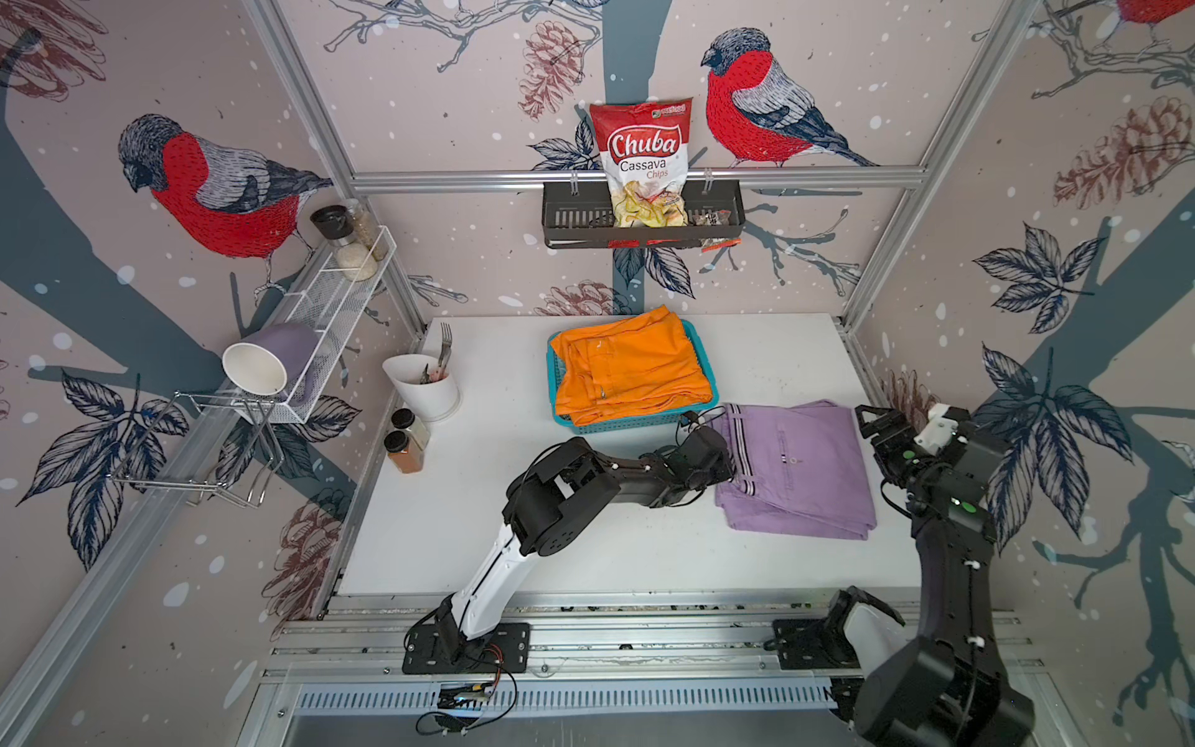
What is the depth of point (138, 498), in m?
0.54
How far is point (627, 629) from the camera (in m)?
0.78
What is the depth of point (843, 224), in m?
1.08
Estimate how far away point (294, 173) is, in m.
0.82
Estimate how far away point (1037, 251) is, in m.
0.72
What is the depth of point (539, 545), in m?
0.54
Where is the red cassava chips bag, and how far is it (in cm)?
(643, 145), 81.5 cm
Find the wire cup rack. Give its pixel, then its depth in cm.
(206, 447), 59.5 cm
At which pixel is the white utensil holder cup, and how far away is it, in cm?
(438, 400), 99.0 cm
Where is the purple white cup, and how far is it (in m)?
(267, 361), 0.618 m
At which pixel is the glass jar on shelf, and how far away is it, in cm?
(365, 228), 86.6 cm
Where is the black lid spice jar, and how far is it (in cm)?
(335, 221), 79.5 cm
